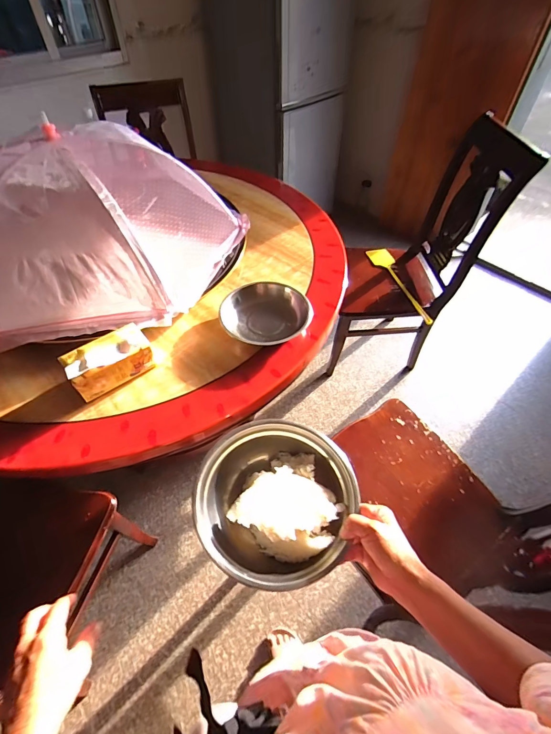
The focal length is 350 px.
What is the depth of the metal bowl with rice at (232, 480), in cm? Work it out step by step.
Edge pixels: (276, 419), (276, 592)
Physical span ≈ 22.8 cm
Span in the image = 592 - 419 = 173 px
Depth = focal length · physical span / span in the image = 350 · 22.8 / 173 = 46.1 cm
